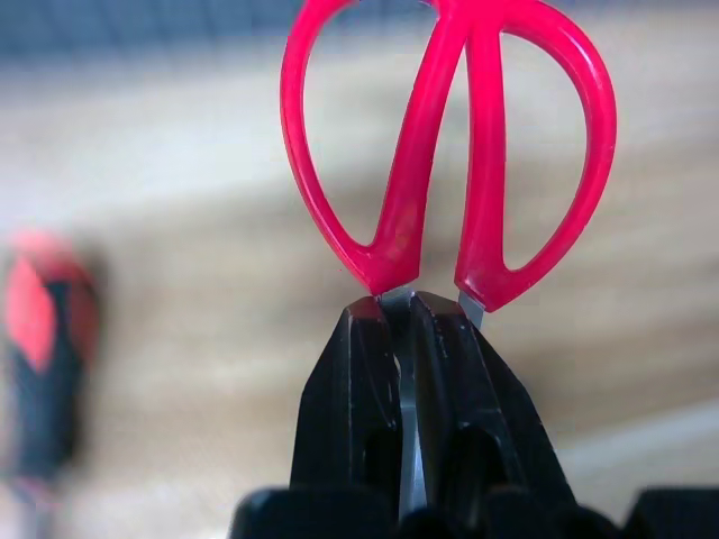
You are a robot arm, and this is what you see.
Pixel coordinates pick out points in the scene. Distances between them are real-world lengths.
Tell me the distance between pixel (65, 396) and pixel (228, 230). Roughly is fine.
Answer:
Looks like 9 cm.
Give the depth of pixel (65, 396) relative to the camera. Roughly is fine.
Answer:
Estimated at 16 cm.
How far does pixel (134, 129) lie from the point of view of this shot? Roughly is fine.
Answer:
24 cm, roughly.
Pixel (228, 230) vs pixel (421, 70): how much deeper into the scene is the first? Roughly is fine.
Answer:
12 cm farther.
